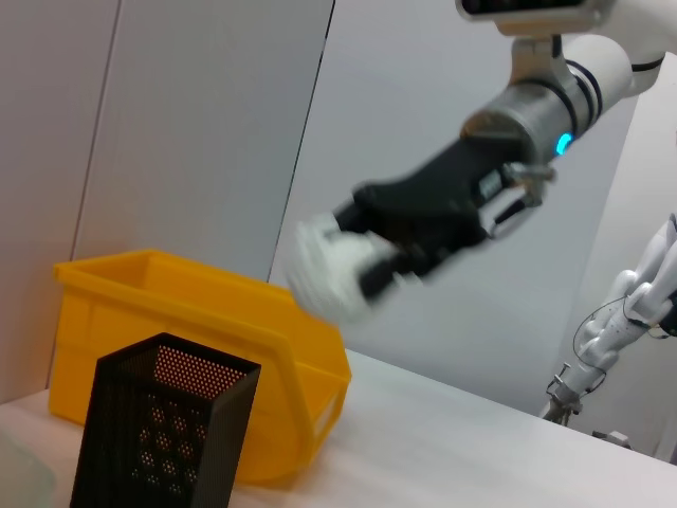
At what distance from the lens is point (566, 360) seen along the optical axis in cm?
225.6

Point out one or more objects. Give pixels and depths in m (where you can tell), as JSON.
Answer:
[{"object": "paper ball", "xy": [329, 264]}, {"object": "trash can", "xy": [212, 339], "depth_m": 0.462}, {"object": "pen holder", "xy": [159, 434], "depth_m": 0.353}]

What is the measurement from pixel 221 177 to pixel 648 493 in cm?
55.2

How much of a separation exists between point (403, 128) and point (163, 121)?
364 millimetres

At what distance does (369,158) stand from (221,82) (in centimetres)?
26.8

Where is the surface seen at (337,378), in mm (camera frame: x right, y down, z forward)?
(6, 108, 570)

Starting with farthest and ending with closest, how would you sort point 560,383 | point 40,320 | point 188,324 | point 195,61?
point 560,383 > point 195,61 > point 40,320 > point 188,324

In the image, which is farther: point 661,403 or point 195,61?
point 661,403

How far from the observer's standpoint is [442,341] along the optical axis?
870 millimetres

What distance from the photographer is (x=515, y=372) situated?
0.851m

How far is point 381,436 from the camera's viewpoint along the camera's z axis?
625 mm

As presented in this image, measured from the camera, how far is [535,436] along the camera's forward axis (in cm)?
72.4

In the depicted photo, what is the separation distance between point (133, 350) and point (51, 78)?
0.214 metres

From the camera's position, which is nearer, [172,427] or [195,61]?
[172,427]

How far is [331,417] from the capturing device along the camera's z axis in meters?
0.547

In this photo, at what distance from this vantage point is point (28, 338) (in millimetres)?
518

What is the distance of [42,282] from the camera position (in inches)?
20.22

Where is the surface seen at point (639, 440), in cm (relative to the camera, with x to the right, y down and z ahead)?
(110.7, 66.1, 233.6)
